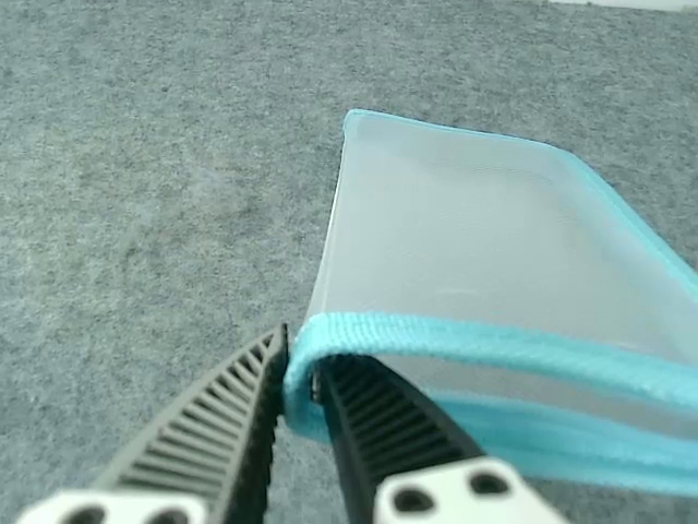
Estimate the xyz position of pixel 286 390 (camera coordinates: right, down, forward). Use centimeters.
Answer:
(-1.4, 2.9, 11.5)

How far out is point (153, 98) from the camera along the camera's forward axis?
28.5cm

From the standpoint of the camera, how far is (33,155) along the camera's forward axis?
10.41 inches

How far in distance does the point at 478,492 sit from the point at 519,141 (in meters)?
0.24

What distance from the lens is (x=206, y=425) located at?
0.09 meters

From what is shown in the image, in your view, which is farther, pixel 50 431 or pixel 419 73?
pixel 419 73

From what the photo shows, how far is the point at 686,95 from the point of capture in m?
0.29

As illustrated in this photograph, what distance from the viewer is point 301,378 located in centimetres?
11.5

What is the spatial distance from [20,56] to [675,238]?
390 mm

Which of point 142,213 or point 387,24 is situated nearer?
point 142,213

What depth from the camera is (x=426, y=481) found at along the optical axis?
75mm

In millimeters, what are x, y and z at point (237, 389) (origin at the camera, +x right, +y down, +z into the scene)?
(-23, 25, 102)

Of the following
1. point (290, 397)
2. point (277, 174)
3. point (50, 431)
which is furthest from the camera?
point (277, 174)

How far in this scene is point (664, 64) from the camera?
0.30 metres

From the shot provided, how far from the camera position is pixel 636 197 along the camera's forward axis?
261mm

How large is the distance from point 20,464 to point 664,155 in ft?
1.12

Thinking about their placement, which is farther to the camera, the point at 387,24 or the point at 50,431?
the point at 387,24

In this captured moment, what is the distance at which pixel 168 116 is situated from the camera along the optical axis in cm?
27.9

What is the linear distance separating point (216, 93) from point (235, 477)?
255 millimetres

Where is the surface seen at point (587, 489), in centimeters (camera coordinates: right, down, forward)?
(9.1, 8.5, 18.8)

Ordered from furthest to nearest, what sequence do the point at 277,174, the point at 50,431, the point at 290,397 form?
the point at 277,174 > the point at 50,431 > the point at 290,397

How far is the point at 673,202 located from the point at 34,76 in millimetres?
368
